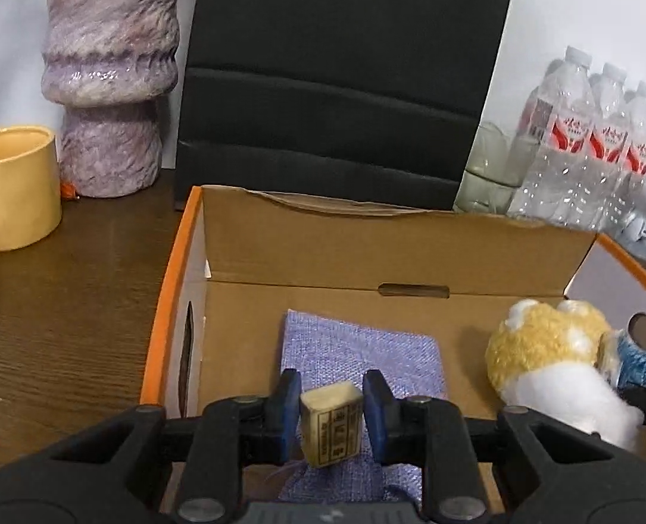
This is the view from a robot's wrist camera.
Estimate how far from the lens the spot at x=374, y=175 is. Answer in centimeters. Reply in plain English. About 38.5cm.
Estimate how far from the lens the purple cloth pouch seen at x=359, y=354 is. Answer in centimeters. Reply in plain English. About 24.4cm.
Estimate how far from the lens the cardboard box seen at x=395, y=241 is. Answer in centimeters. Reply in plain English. About 30.7cm.
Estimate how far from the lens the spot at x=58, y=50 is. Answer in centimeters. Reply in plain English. About 29.3cm.
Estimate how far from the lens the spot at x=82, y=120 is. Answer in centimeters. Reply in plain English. About 34.2cm.
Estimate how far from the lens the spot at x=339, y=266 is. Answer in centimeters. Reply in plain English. About 31.1cm.
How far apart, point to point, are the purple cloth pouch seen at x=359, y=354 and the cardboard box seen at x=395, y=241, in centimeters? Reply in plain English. It's about 9.6cm.
